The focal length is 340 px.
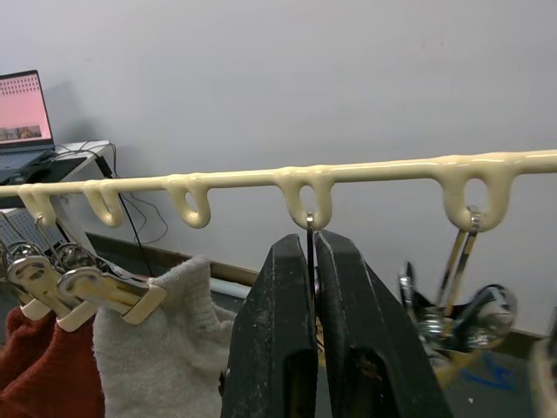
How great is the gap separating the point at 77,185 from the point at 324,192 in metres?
0.099

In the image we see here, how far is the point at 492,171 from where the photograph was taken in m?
0.095

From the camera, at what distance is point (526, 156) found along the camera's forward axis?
93mm

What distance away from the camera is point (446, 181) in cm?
10.0

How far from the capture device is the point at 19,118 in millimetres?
1017

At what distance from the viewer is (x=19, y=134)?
1026 mm

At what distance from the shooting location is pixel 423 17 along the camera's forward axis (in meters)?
0.651

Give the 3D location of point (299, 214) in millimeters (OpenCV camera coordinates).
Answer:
(7, 2, 109)

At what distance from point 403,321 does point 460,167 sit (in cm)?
5.4

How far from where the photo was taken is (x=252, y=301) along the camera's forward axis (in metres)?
0.072

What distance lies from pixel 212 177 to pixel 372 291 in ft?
0.227

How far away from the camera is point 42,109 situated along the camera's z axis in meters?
1.004

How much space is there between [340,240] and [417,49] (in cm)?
73.0

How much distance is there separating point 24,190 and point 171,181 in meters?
0.075

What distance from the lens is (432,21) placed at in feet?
2.131

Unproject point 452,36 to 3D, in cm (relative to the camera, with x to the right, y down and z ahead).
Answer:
(33.3, -32.9, 65.1)

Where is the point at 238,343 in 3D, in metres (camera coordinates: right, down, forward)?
(-0.008, 0.025, 0.063)

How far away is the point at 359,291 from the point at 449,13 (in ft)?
2.430
